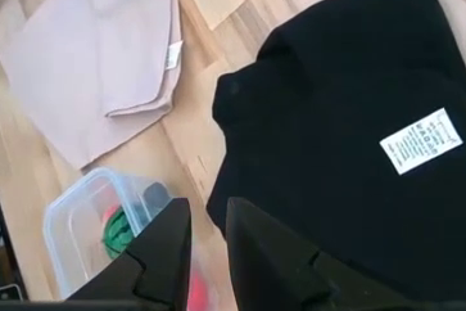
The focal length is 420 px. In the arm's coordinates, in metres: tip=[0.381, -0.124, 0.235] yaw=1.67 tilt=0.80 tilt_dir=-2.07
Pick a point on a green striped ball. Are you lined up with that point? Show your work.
Green striped ball: pixel (116, 229)
Going straight down, the gripper lands at: (402, 186)
Offset right in the image ~ -0.225 m
Offset up in the image ~ -0.045 m
Image right, in the arm's axes = (cos(yaw), sin(yaw)) = (cos(1.67), sin(1.67)) = (-0.099, 0.995)
Image up, in the arm's axes = (-sin(yaw), cos(yaw)) = (-0.995, -0.099)
Move = offset right * image right + offset up * image up = -0.225 * (-0.099, 0.995) + (-0.045) * (-0.995, -0.099) = (0.067, -0.219) m
Target = tip + move = (0.381, -0.124) + (0.067, -0.219) = (0.448, -0.343) m
Length of the move = sqrt(0.067**2 + (-0.219)**2) = 0.229 m
Lined up (within 0.02 m)? 0.229 >= 0.02, so no
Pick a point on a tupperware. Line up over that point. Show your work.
Tupperware: pixel (75, 217)
Going straight down, the gripper lands at: (402, 186)
Offset right in the image ~ -0.295 m
Offset up in the image ~ -0.041 m
Image right, in the arm's axes = (cos(yaw), sin(yaw)) = (cos(1.67), sin(1.67)) = (-0.099, 0.995)
Image up, in the arm's axes = (-sin(yaw), cos(yaw)) = (-0.995, -0.099)
Move = offset right * image right + offset up * image up = -0.295 * (-0.099, 0.995) + (-0.041) * (-0.995, -0.099) = (0.070, -0.289) m
Target = tip + move = (0.381, -0.124) + (0.070, -0.289) = (0.451, -0.413) m
Length of the move = sqrt(0.070**2 + (-0.289)**2) = 0.297 m
Already lined up (within 0.02 m)? 0.297 >= 0.02, so no
